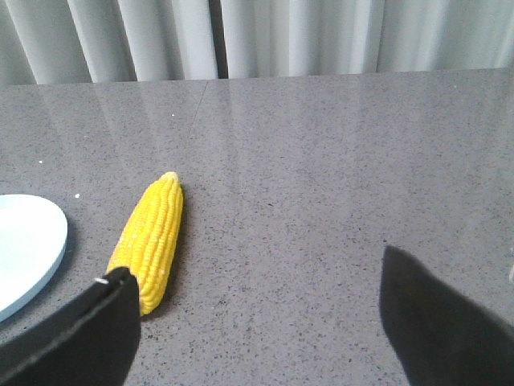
Question: From the viewpoint of someone looking back toward the camera, is the corn on their left or right?
Answer: right

Question: To centre the corn in the frame, would a right or left pan of the camera help?
Answer: left

